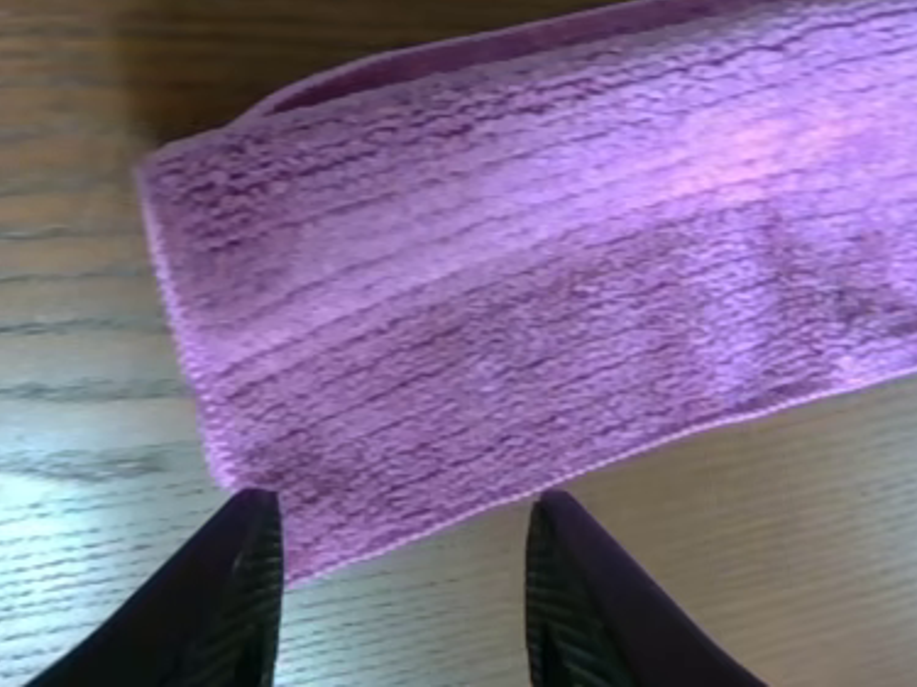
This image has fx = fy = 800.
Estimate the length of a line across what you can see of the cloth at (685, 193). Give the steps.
Actual size ≈ 11.5 cm
Edge pixels: (625, 6), (757, 413)
Apparent size = √((757 - 625)² + (413 - 6)²) = 428 px
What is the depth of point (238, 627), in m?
0.08
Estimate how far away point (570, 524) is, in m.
0.08
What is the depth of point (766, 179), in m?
0.20
